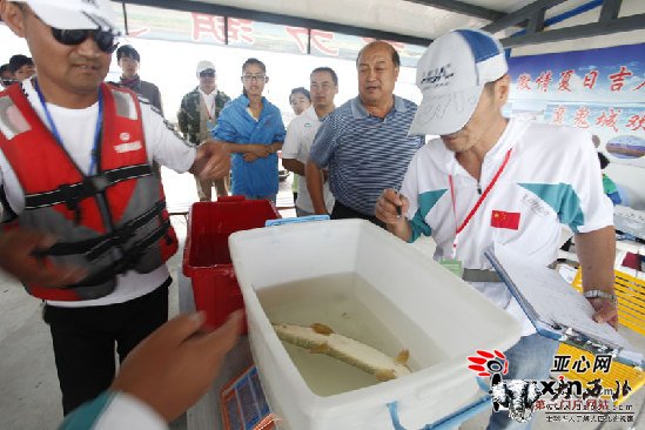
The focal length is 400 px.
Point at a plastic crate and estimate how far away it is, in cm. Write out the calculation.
Pixel: (216, 252)
Endpoints: (207, 322), (232, 196)
Size in the image = √((232 − 207)² + (322 − 196)²) = 128 px
True size ≈ 39.7 cm
Distance from the camera = focal length × true size ÷ size in the image = 400 × 39.7 ÷ 128 = 124.1 cm
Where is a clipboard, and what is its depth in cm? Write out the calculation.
Pixel: (558, 307)
Endpoints: (485, 250), (642, 367)
Size in the image = √((642 − 485)² + (367 − 250)²) = 196 px
True size ≈ 36.7 cm
Distance from the camera = focal length × true size ÷ size in the image = 400 × 36.7 ÷ 196 = 74.9 cm
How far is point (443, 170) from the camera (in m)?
1.014
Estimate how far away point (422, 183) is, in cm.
105.6
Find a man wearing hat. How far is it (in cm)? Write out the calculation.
Pixel: (203, 121)
Endpoints: (201, 61), (207, 201)
Size in the image = √((207 − 201)² + (201 − 61)²) = 140 px
True size ≈ 107.3 cm
Distance from the camera = focal length × true size ÷ size in the image = 400 × 107.3 ÷ 140 = 306.6 cm
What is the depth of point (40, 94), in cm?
82.2
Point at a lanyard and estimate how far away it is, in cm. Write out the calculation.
Pixel: (476, 205)
Endpoints: (452, 259), (511, 148)
Size in the image = √((511 − 452)² + (259 − 148)²) = 126 px
True size ≈ 31.3 cm
Distance from the camera = focal length × true size ÷ size in the image = 400 × 31.3 ÷ 126 = 99.4 cm
